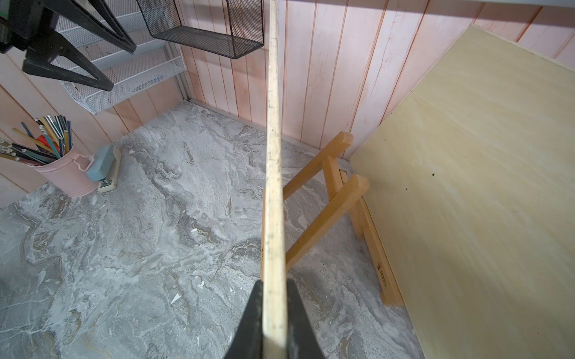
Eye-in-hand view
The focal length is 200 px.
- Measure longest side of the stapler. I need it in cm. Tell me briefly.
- 13.5 cm or so.
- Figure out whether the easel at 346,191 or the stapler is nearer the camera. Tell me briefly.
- Going with the easel.
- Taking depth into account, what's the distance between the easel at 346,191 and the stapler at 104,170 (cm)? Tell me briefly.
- Straight line: 62.7 cm.
